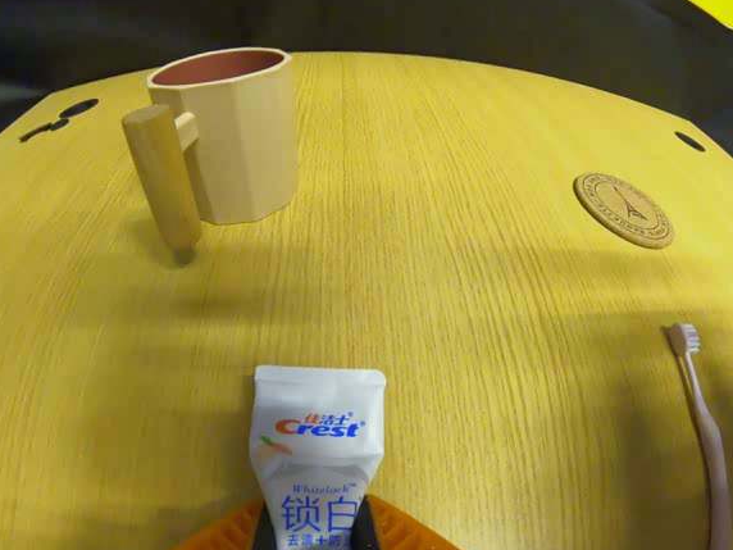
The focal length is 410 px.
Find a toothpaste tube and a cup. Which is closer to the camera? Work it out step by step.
Toothpaste tube: at (319, 425), depth ≈ 13.5 cm
Cup: at (212, 136), depth ≈ 17.8 cm
Comparison: 13.5 < 17.8
Closer: toothpaste tube
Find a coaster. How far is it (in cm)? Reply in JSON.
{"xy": [615, 204], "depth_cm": 24.0}
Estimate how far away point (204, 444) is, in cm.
15.9
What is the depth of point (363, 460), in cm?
12.8
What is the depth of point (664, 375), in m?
0.166
